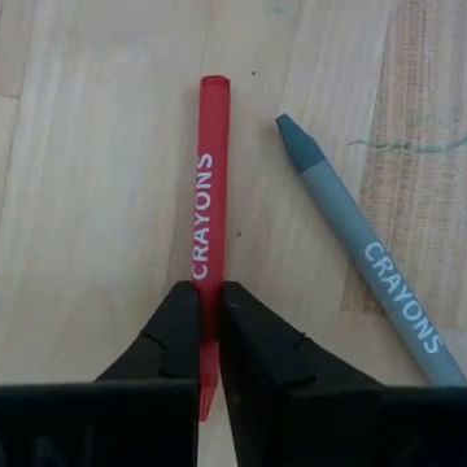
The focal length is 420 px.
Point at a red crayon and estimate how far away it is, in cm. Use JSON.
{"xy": [213, 123], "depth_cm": 10.4}
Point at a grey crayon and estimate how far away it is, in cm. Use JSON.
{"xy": [331, 196], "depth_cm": 10.3}
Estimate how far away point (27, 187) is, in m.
0.111
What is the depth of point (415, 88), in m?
0.108
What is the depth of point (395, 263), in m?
0.104
